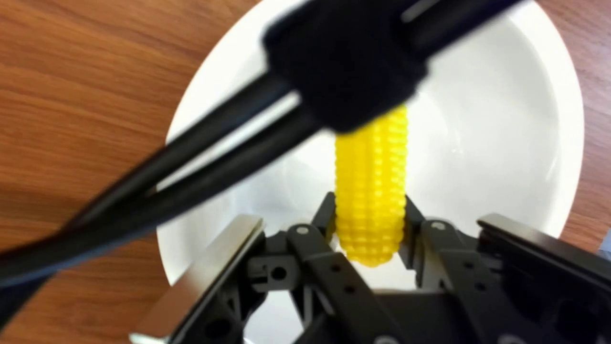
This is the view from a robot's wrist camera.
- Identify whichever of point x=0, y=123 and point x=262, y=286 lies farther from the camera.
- point x=0, y=123
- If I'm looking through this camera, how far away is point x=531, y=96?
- about 17.2 centimeters
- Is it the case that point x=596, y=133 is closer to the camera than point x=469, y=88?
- no
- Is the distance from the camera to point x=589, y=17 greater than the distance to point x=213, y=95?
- yes
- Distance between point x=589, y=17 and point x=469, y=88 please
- about 14.2 centimeters
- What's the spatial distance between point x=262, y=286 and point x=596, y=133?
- about 30.3 centimeters
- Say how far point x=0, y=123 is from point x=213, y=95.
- about 13.1 centimeters
